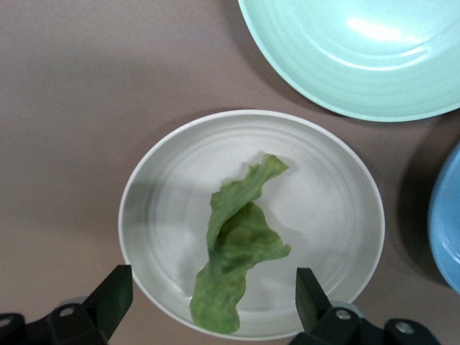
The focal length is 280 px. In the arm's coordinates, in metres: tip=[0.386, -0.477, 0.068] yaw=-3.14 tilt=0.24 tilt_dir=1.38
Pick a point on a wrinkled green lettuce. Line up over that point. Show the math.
Wrinkled green lettuce: at (241, 241)
Spot straight below the gripper: (219, 246)
Error right in the picture ≈ 0.016 m
Error up in the picture ≈ 0.003 m
Picture right, in the arm's axes = (cos(yaw), sin(yaw)) = (cos(-3.14), sin(-3.14)) = (-1.000, -0.002)
Picture up, in the arm's axes = (-sin(yaw), cos(yaw)) = (0.002, -1.000)
Move = error right × picture right + error up × picture up = 0.016 × (-1.000, -0.002) + 0.003 × (0.002, -1.000) = (-0.016, -0.003) m
Target = tip + move = (0.386, -0.477) + (-0.016, -0.003) = (0.370, -0.480) m
Distance to move = √((-0.016)² + (-0.003)²) = 0.016 m
Already lined up (within 0.02 m)? 0.016 < 0.02, so yes
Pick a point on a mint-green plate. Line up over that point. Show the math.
Mint-green plate: at (369, 60)
Spot straight below the gripper: (219, 246)
Error right in the picture ≈ 0.098 m
Error up in the picture ≈ 0.124 m
Picture right, in the arm's axes = (cos(yaw), sin(yaw)) = (cos(-3.14), sin(-3.14)) = (-1.000, -0.002)
Picture up, in the arm's axes = (-sin(yaw), cos(yaw)) = (0.002, -1.000)
Move = error right × picture right + error up × picture up = 0.098 × (-1.000, -0.002) + 0.124 × (0.002, -1.000) = (-0.098, -0.124) m
Target = tip + move = (0.386, -0.477) + (-0.098, -0.124) = (0.288, -0.601) m
Distance to move = √((-0.098)² + (-0.124)²) = 0.158 m
Already lined up (within 0.02 m)? 0.158 ≥ 0.02, so no
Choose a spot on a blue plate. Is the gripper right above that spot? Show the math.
Blue plate: at (444, 205)
Spot straight below the gripper: (219, 246)
Error right in the picture ≈ 0.165 m
Error up in the picture ≈ 0.024 m
Picture right, in the arm's axes = (cos(yaw), sin(yaw)) = (cos(-3.14), sin(-3.14)) = (-1.000, -0.002)
Picture up, in the arm's axes = (-sin(yaw), cos(yaw)) = (0.002, -1.000)
Move = error right × picture right + error up × picture up = 0.165 × (-1.000, -0.002) + 0.024 × (0.002, -1.000) = (-0.165, -0.024) m
Target = tip + move = (0.386, -0.477) + (-0.165, -0.024) = (0.221, -0.501) m
Distance to move = √((-0.165)² + (-0.024)²) = 0.167 m
Lined up (within 0.02 m)? 0.167 ≥ 0.02, so no
